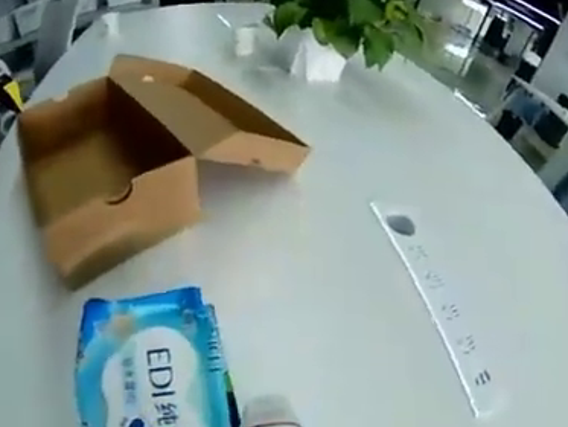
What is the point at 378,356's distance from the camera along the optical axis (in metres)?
0.267

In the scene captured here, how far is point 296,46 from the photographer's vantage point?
631mm

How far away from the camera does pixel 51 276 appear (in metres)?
0.267

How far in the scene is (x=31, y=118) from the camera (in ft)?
1.146

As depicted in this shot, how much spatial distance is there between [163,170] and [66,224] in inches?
3.72

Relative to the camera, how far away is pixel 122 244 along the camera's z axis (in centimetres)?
27.8

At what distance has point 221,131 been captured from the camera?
0.392 m

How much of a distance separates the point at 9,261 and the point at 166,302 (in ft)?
0.756

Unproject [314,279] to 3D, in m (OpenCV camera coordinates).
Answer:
(0.031, 0.066, 0.315)

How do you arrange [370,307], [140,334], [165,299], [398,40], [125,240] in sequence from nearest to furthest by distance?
1. [140,334]
2. [165,299]
3. [125,240]
4. [370,307]
5. [398,40]

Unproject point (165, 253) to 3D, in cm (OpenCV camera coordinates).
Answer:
(-12.1, 3.7, 30.9)

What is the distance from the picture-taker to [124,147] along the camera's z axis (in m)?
0.418

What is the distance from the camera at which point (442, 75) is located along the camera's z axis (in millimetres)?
4077

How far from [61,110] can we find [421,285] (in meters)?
0.546

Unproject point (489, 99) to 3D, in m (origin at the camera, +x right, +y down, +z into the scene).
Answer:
(2.907, -1.854, 3.788)

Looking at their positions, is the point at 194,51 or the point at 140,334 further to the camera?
the point at 194,51

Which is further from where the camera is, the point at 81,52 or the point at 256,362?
the point at 81,52

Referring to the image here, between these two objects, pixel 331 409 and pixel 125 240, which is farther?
pixel 125 240

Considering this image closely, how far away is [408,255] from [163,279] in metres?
0.276

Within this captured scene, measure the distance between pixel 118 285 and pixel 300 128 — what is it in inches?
14.40

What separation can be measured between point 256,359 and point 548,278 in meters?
0.502

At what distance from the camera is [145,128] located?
14.17 inches

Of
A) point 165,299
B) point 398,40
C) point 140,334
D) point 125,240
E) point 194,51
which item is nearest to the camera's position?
point 140,334
